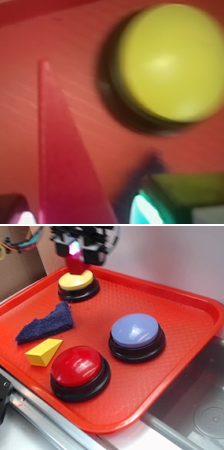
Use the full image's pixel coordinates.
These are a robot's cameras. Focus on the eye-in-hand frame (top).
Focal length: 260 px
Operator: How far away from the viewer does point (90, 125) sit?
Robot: Measured from the camera, point (90, 125) is 16.3 cm away.
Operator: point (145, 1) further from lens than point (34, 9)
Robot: Yes
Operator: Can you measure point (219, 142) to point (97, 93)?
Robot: Point (97, 93) lies at a distance from point (219, 142) of about 9.9 cm.
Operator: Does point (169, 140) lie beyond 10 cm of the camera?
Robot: Yes
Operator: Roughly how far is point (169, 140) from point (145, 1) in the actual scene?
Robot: A string stretched from point (169, 140) to point (145, 1) would measure 9.7 cm.
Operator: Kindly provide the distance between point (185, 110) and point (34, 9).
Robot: A string stretched from point (185, 110) to point (34, 9) would measure 10.7 cm.
